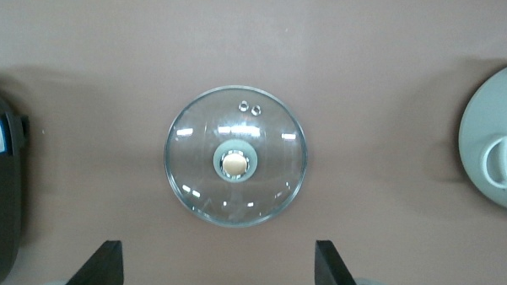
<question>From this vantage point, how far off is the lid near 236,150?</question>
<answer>~51.4cm</answer>
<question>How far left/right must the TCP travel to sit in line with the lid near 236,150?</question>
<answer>right 0.4cm</answer>
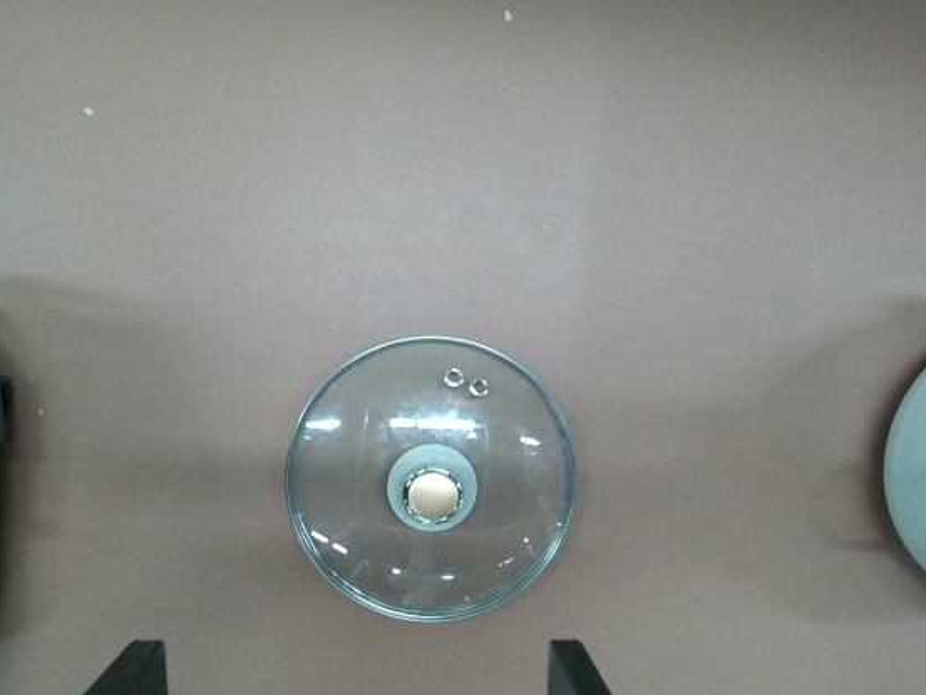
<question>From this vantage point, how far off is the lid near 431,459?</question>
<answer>~50.7cm</answer>
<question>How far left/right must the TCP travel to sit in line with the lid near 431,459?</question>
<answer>right 3.4cm</answer>
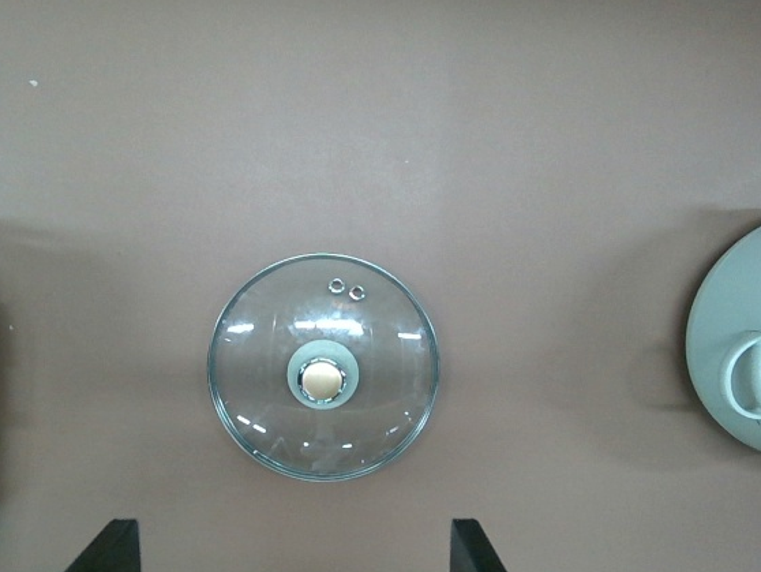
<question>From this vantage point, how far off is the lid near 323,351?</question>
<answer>~51.7cm</answer>
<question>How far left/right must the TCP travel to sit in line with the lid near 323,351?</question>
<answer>right 0.3cm</answer>
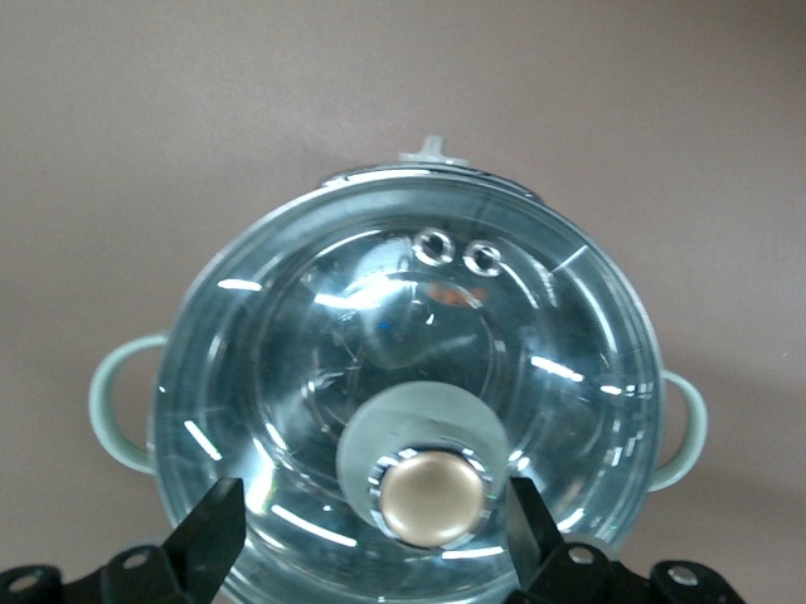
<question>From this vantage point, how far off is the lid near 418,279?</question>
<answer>~25.1cm</answer>
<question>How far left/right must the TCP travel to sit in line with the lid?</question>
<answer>right 1.6cm</answer>
